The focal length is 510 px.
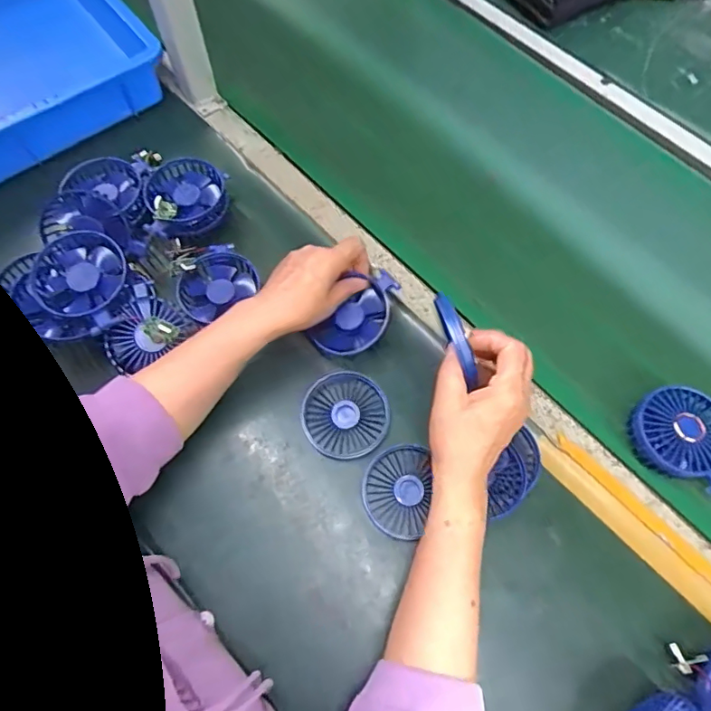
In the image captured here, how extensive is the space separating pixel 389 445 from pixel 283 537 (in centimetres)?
13.7

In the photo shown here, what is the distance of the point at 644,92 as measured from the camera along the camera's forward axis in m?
0.75

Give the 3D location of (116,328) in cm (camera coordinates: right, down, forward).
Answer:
(-24.2, -2.7, 52.0)

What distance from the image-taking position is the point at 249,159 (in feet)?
2.29

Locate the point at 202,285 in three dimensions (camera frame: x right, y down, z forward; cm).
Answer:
(-17.8, -8.1, 59.6)

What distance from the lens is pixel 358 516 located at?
19.63 inches

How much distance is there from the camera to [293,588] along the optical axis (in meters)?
0.48

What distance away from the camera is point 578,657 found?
0.45 metres

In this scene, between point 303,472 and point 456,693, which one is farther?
point 303,472

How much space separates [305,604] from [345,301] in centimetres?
30.2

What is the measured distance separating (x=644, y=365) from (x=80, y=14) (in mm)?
970

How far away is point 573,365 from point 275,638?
18.17 inches

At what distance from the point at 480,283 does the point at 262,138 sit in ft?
1.17

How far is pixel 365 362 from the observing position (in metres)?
0.58

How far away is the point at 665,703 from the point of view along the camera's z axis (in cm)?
40.2

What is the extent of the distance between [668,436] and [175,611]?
1.518 feet

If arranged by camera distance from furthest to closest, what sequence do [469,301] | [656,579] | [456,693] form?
[469,301], [656,579], [456,693]

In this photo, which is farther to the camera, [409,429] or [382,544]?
[409,429]

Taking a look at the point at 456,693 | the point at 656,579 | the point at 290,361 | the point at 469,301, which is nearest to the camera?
the point at 456,693

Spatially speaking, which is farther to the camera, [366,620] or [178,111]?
[178,111]

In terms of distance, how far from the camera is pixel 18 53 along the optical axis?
88.1 centimetres

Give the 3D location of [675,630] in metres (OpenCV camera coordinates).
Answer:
(0.275, 0.236, 0.443)

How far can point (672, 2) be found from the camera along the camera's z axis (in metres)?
0.82
